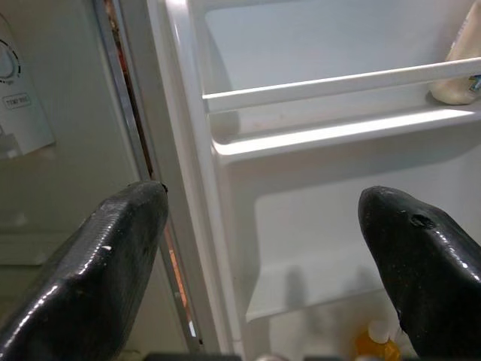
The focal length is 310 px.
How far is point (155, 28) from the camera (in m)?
0.235
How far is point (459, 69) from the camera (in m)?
0.264
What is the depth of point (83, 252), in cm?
6.0
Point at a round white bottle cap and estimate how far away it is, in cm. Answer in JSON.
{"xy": [378, 330], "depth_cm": 45.2}
